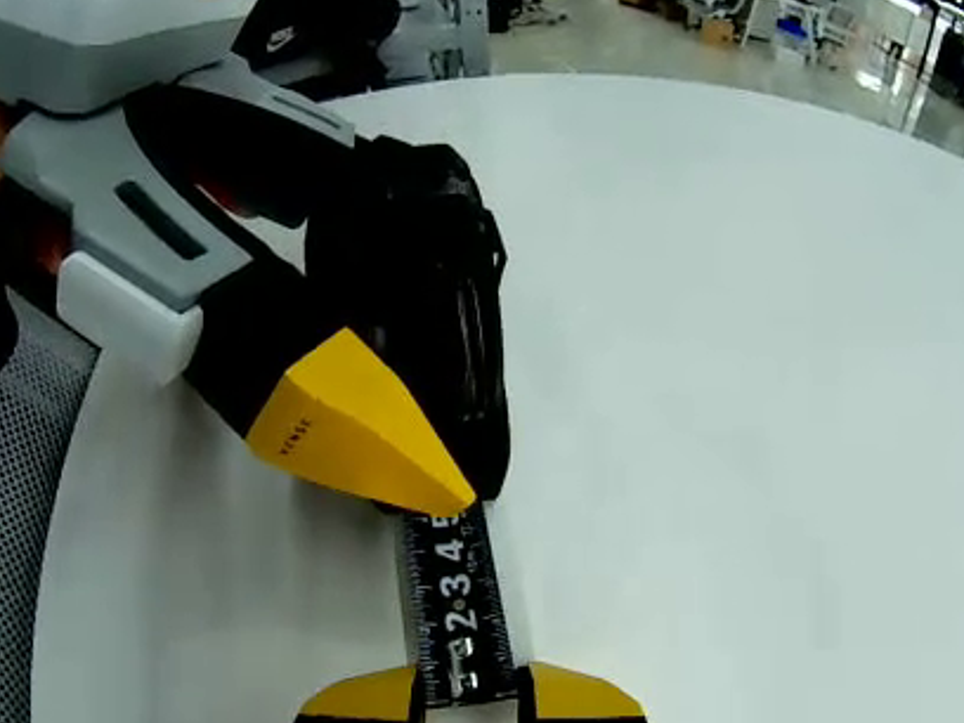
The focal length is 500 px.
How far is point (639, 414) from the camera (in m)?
0.16
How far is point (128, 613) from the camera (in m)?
0.13
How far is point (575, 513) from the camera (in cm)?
14.7
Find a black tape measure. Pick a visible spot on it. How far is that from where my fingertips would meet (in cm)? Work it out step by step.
Where the fingertips would meet: at (491, 645), depth ≈ 12.5 cm
Black tape measure: at (464, 662), depth ≈ 10.6 cm
Ahead = object depth − fingertip depth = 10.6 − 12.5 = -1.9 cm
Right of the fingertips ≈ -0.7 cm
Down from the fingertips ≈ -0.5 cm
Straight-line distance = √(ahead² + right² + down²) = √((-1.9)² + (-0.7)² + (-0.5)²) = 2.1 cm
